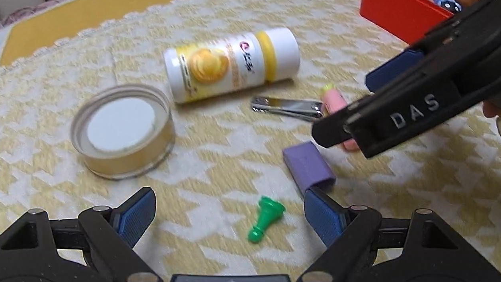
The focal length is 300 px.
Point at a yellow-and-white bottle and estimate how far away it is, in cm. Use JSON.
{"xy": [203, 70], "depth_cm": 21.9}
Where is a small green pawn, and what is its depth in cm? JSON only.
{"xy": [271, 210], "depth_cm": 16.4}
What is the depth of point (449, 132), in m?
0.209
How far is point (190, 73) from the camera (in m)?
0.217
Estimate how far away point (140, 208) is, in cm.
12.4
